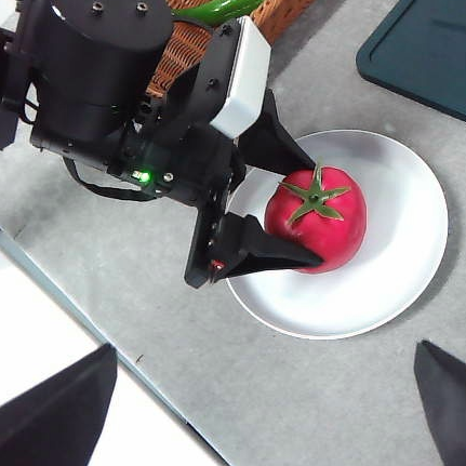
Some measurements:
Relative to the gripper's fingertips, the top barrel is positioned 0.07 meters left, 0.08 meters up and 0.12 meters forward.
The side of the gripper that the white-and-grey box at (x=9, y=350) is on is the left.
Looking through the camera, the white-and-grey box is about 0.47 meters away.
